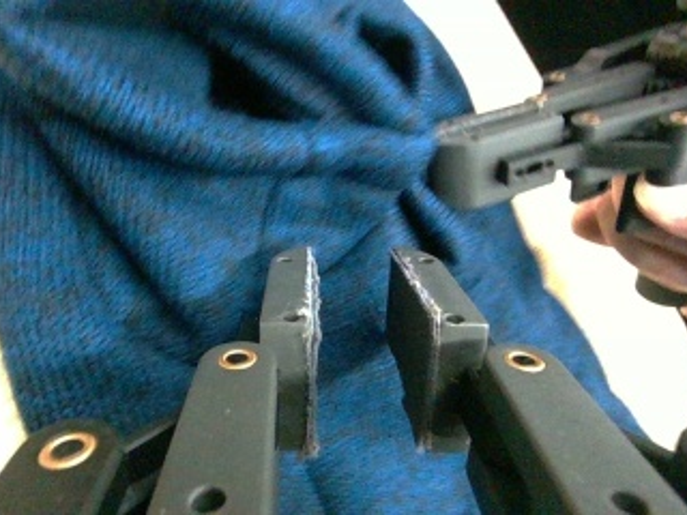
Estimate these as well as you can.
How far does the point at [572, 192] lie from the point of view of this shot (cm)? 17.1 centimetres
How far does the point at [121, 359] lie from the point of view of this shot (cm)? 8.5 centimetres
How far does the point at [514, 112] lie from the point of view of this shot (cm)? 15.7 centimetres
How far does the point at [26, 63] lie from the point of view of this shot (cm)? 7.9 centimetres
